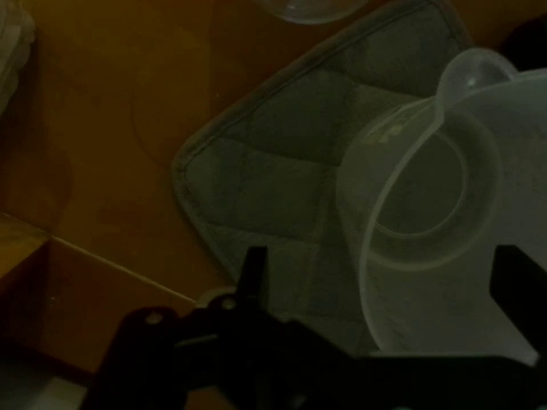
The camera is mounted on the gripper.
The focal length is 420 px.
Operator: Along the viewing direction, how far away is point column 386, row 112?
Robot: Roughly 248 mm.
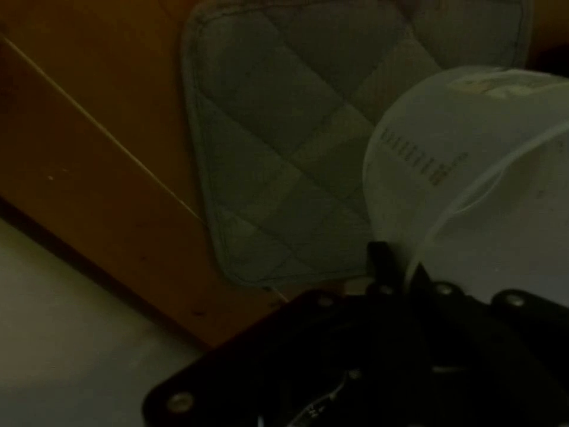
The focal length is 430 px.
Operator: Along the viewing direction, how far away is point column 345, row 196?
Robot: Roughly 300 mm.
